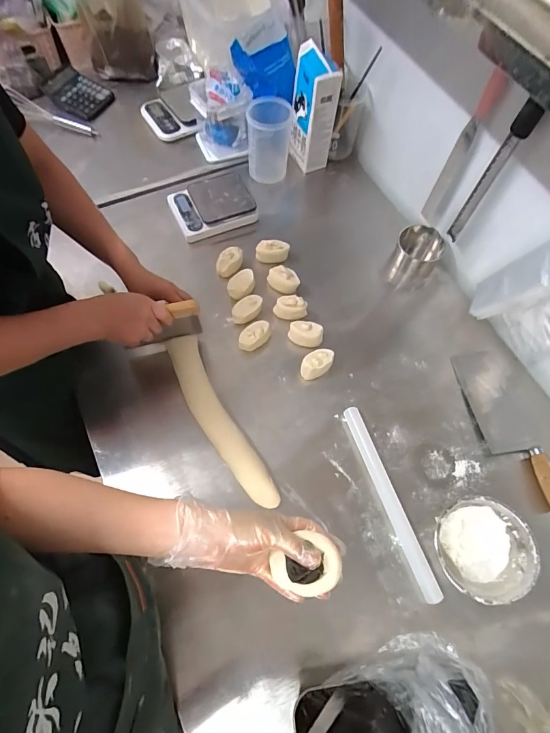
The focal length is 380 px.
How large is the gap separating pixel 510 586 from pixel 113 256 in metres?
0.856

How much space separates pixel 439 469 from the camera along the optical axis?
0.652 meters

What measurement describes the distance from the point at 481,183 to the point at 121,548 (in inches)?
31.18

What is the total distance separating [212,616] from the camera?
56.3cm

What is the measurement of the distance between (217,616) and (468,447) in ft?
1.680

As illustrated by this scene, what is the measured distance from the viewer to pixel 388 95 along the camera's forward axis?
935 mm

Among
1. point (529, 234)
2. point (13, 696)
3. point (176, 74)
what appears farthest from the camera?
point (176, 74)

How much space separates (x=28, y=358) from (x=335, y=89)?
76.3 cm

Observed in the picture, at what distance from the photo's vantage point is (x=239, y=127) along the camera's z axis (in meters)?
0.942

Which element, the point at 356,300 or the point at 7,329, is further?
the point at 356,300

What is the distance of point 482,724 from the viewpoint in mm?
425

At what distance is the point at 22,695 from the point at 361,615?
47.2cm

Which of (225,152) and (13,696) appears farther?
(225,152)

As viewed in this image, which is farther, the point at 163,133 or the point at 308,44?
the point at 163,133

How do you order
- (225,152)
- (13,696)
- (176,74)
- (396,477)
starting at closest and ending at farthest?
(13,696) < (396,477) < (225,152) < (176,74)

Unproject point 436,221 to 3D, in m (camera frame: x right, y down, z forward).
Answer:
(0.335, -0.292, 0.847)

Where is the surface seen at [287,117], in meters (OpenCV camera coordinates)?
(0.024, -0.552, 0.929)

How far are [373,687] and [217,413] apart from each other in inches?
18.54

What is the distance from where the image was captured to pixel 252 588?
22.88 inches

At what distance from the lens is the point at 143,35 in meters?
1.028

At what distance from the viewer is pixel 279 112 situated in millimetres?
906

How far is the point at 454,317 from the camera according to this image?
849 mm

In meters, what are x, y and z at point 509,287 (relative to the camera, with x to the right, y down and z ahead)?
(0.401, -0.127, 0.689)
